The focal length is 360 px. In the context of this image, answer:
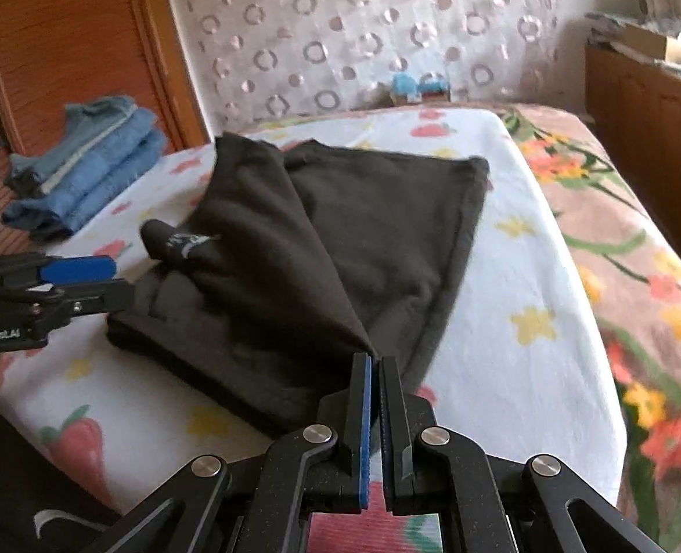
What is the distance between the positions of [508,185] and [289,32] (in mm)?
2086

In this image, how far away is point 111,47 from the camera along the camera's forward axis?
89.6 cm

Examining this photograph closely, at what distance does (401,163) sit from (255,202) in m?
0.134

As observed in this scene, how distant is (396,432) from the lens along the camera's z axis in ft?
0.262

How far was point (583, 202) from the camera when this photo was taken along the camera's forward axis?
2.061 feet

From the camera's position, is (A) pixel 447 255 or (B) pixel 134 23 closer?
(A) pixel 447 255

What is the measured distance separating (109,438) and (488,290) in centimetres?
21.4

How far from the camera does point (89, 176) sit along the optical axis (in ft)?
1.300

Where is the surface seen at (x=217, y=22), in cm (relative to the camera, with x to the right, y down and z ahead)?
(-81.5, -158.0, 174.7)

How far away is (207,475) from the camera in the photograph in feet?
0.211

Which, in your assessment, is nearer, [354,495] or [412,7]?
[354,495]

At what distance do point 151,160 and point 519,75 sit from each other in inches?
76.01

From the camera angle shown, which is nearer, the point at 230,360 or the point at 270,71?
the point at 230,360

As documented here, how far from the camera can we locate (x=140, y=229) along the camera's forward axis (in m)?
0.240

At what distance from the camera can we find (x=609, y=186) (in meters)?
0.655

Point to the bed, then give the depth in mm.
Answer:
(550,293), 160 mm

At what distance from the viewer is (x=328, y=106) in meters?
2.039

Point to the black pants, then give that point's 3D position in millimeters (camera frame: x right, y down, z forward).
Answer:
(346,246), at (4, -18, 220)

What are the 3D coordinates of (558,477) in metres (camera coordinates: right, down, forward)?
(0.044, 0.043, 0.056)

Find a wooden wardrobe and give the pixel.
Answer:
(62, 32)
